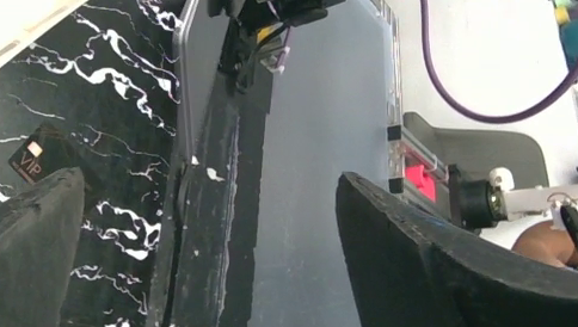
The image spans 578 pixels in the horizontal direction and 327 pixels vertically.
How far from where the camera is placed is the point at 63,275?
128 mm

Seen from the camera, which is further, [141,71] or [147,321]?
[141,71]

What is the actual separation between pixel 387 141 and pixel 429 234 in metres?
0.94

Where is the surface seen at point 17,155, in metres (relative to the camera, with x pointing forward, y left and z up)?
(0.379, 0.212, 0.005)

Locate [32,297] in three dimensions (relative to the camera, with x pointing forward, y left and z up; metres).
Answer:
(0.105, 0.054, -0.029)

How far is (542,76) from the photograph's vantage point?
2.36m

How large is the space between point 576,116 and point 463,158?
1.680 feet

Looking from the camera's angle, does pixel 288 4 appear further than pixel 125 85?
Yes

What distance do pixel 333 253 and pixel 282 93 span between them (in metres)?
0.24

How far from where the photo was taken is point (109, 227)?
1.462 ft

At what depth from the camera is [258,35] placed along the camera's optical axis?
67.4 cm

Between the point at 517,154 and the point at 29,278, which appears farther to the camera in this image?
the point at 517,154

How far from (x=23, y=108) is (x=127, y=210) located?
0.13 m

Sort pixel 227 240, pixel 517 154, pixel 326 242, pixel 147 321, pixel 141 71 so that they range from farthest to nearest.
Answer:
pixel 517 154, pixel 326 242, pixel 227 240, pixel 141 71, pixel 147 321

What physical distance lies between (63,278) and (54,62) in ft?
1.13

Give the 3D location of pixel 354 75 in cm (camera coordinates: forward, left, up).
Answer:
(94.8, -11.4, 15.9)

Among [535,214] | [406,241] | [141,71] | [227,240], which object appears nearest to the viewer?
[406,241]

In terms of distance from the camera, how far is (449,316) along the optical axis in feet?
0.28

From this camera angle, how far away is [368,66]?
1.01m

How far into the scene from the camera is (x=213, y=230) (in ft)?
1.85

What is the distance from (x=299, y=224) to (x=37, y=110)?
0.40 metres

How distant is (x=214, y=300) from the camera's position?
21.67 inches

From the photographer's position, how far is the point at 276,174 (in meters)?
0.68
